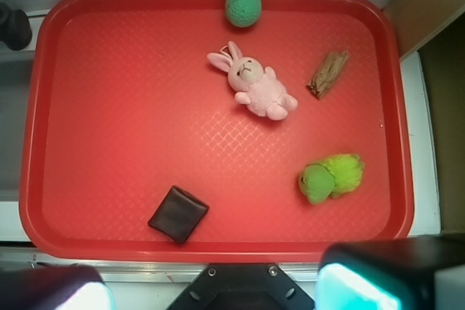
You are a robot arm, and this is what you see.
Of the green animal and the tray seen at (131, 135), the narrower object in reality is the green animal.
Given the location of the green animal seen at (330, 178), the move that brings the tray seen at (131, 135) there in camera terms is 20.5 cm to the right, 4.6 cm down and 2.9 cm back.
